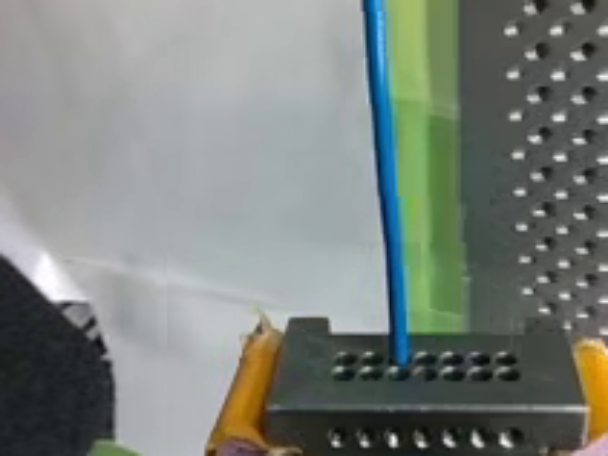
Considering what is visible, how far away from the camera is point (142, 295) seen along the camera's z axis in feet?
2.046

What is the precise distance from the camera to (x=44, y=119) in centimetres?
55.4

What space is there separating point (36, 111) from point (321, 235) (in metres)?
0.195

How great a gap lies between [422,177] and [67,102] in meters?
0.227

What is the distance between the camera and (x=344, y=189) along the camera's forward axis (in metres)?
0.463

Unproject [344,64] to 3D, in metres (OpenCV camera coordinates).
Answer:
(0.020, -0.078, 0.419)

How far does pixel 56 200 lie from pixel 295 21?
0.840 feet

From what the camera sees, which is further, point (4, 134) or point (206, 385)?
point (206, 385)

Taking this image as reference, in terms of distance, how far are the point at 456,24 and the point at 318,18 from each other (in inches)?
2.76

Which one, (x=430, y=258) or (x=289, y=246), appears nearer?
(x=430, y=258)

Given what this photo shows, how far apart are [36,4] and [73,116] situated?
0.234ft

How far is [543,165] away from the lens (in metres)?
0.396

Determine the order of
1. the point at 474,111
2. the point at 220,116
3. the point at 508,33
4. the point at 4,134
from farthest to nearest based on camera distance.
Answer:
the point at 4,134
the point at 220,116
the point at 474,111
the point at 508,33

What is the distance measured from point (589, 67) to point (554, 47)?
1.7 centimetres

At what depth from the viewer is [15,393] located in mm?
640

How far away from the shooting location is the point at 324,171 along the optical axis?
1.526 ft

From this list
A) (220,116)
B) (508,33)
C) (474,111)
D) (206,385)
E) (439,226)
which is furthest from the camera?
(206,385)

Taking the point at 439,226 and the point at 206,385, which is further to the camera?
the point at 206,385

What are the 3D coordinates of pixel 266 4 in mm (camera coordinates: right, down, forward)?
(-17, -107, 423)

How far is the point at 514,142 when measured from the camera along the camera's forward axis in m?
0.396

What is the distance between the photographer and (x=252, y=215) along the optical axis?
514 millimetres

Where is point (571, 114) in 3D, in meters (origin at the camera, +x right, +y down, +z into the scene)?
(0.119, -0.051, 0.375)

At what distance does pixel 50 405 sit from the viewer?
658 mm
